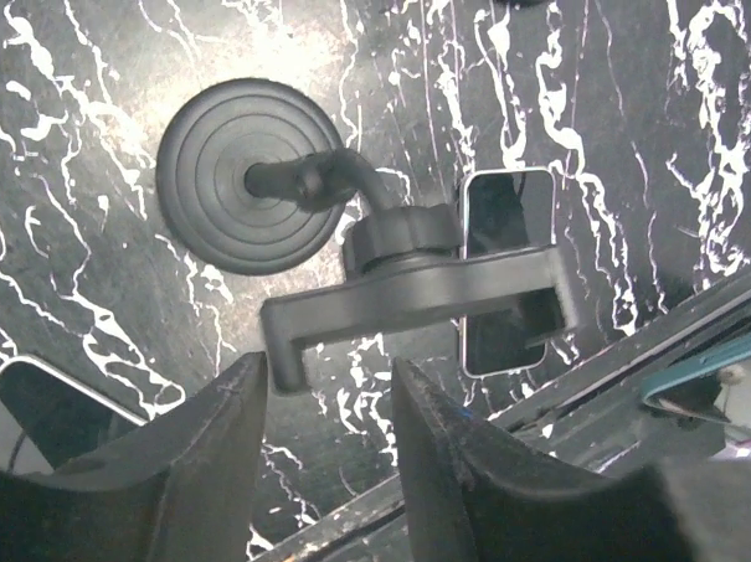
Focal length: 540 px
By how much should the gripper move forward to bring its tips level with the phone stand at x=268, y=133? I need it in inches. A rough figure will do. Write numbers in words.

Eight inches

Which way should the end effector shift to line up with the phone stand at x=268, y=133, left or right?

Left

